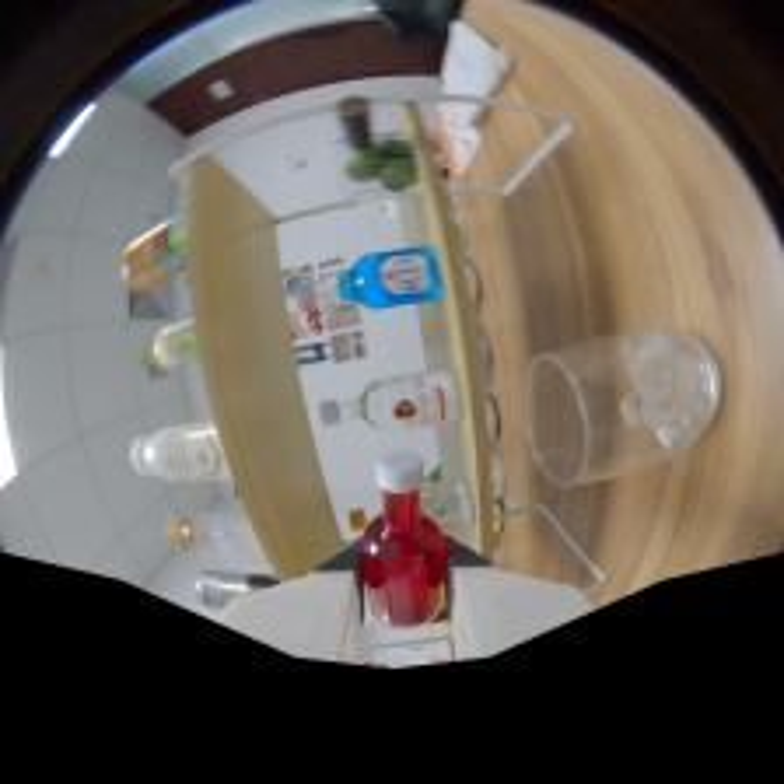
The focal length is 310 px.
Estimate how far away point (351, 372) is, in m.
2.022
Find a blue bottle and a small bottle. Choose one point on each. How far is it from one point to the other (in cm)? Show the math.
Blue bottle: at (411, 274), depth ≈ 18.3 cm
Small bottle: at (418, 397), depth ≈ 20.1 cm
Difference in the image plane ≈ 7.8 cm
Depth difference = 20.1 - 18.3 = 1.8 cm
Total distance = sqrt(difference in the image plane^2 + depth difference^2) = sqrt(7.8^2 + 1.8^2) = 8.0 cm
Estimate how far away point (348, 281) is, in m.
0.196
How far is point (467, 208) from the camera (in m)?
0.515
